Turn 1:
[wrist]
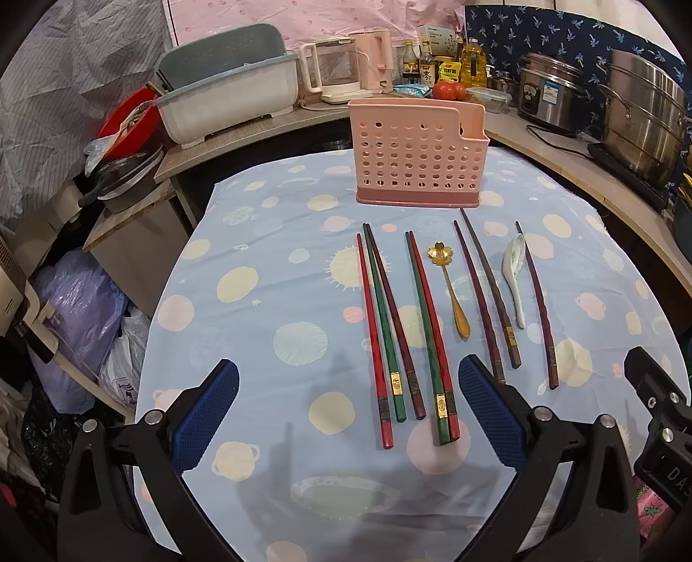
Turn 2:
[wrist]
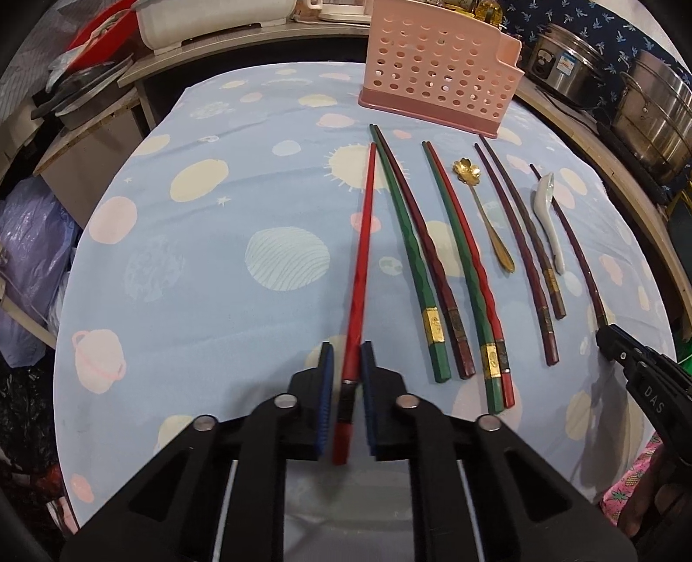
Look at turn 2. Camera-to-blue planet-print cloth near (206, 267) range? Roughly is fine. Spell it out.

one hundred forty-six millimetres

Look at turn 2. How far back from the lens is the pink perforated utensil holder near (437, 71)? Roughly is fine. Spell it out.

two hundred sixteen millimetres

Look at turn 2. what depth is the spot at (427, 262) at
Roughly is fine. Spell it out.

one hundred sixty-two millimetres

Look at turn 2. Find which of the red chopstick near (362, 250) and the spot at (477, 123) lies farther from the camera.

the spot at (477, 123)

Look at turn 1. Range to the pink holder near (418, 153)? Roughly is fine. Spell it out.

three hundred eight millimetres

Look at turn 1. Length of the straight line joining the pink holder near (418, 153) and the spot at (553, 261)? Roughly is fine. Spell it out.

two hundred twenty-three millimetres

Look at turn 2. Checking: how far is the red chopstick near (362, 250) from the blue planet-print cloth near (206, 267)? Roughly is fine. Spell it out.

ninety-five millimetres

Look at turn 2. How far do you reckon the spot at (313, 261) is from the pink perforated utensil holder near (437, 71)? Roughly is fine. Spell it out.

two hundred fifty-six millimetres

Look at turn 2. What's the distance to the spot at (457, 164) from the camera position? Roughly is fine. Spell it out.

two hundred ten millimetres

